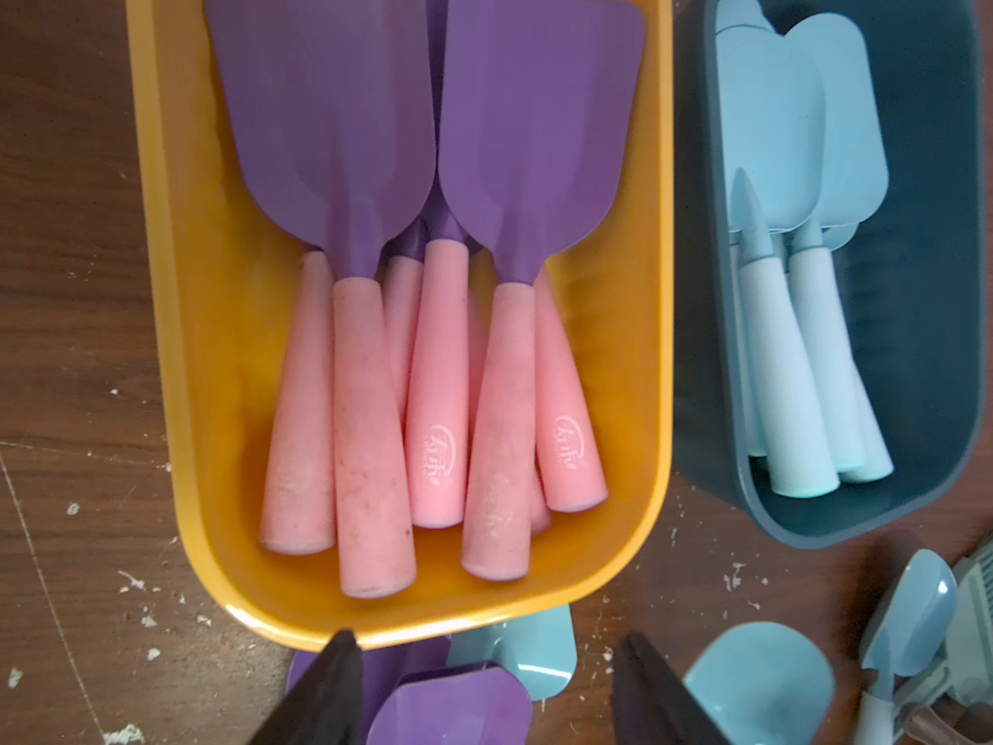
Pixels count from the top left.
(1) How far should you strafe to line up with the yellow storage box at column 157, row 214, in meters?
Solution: 0.087m to the left
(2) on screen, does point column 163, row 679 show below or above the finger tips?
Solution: below
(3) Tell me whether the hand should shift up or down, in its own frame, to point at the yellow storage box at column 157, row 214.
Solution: up
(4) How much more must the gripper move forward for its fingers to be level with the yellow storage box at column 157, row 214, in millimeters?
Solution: about 64mm
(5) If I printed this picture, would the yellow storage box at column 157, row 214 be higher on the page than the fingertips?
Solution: yes
